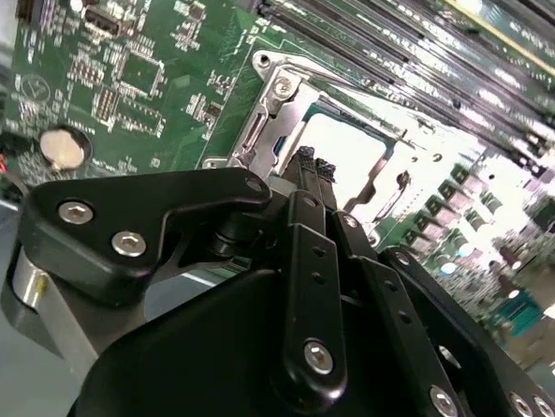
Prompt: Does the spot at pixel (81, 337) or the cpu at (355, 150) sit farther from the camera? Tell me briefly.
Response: The farther one is the cpu at (355, 150).

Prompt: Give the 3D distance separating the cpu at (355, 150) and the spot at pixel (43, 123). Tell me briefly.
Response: The distance is about 14.6 cm.

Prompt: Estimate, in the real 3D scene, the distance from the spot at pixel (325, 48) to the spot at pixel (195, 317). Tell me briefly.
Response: Around 12.4 cm.

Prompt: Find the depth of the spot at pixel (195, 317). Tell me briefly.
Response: Roughly 6.8 cm.

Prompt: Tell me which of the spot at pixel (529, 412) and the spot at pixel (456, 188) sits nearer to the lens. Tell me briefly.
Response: The spot at pixel (529, 412), I think.

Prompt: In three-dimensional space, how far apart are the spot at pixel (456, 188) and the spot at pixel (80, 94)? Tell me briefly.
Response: Best guess: 18.3 cm.

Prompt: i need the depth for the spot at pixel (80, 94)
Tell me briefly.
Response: Its depth is about 16.5 cm.

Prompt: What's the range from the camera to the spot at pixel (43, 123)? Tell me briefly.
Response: Its depth is about 17.2 cm.

